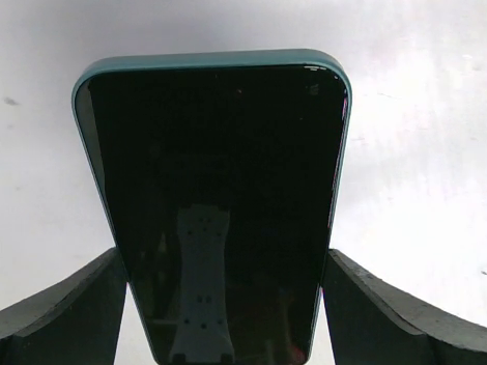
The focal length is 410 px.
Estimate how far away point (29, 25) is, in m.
0.172
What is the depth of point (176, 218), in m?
0.124
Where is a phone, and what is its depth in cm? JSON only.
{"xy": [215, 148], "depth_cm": 10.8}
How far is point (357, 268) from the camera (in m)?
0.120
